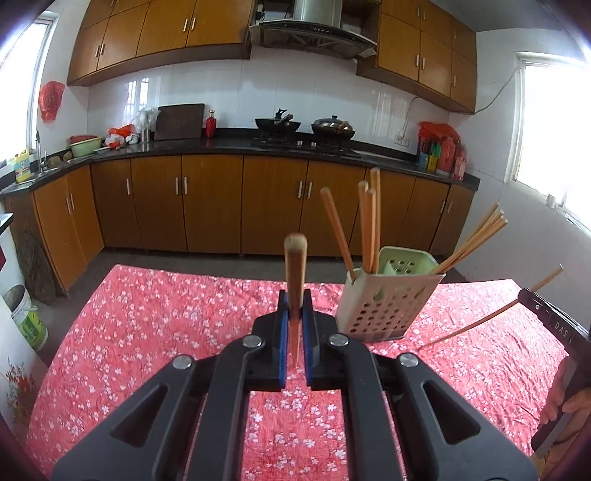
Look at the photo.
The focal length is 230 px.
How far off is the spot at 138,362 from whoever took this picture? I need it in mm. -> Approximately 225 mm
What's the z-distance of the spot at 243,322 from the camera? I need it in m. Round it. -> Approximately 0.34 m
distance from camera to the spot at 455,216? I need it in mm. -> Approximately 1600 mm
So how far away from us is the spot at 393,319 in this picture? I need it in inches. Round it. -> Approximately 12 in
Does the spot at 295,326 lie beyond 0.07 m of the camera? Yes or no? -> Yes
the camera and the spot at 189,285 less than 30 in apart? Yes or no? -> Yes
